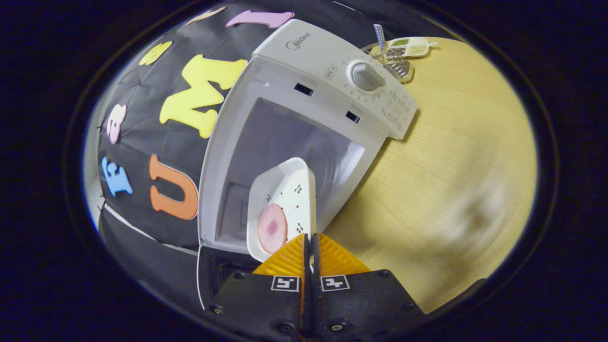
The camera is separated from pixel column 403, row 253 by 15.0 cm.
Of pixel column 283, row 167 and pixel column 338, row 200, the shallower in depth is pixel column 283, row 167.
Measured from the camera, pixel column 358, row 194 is 26.9 cm away.
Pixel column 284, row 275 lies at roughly 7.4 cm from the camera.
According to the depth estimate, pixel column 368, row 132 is 20.8 cm from the camera.
